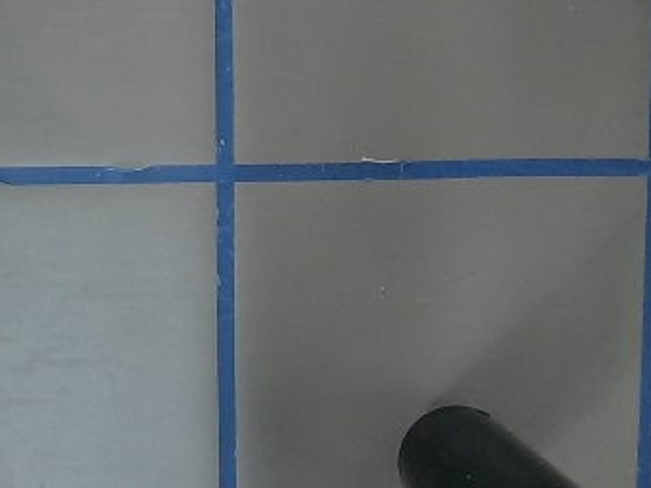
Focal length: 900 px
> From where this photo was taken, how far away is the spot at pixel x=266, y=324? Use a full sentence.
Relative to the camera, the spot at pixel x=266, y=324 sits at a depth of 19.9 inches.
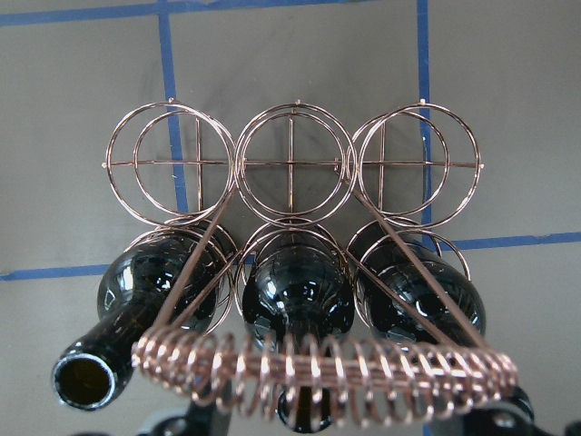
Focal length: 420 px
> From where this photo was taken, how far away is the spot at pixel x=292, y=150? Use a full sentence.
Relative to the camera, the spot at pixel x=292, y=150 sits at a depth of 15.7 inches.
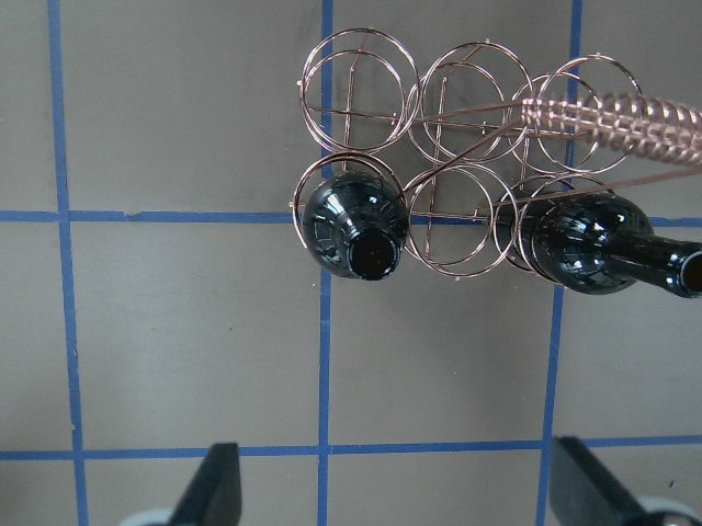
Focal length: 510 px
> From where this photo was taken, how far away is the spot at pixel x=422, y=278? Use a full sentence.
Relative to the camera, the spot at pixel x=422, y=278 sits at a depth of 19.8 inches.
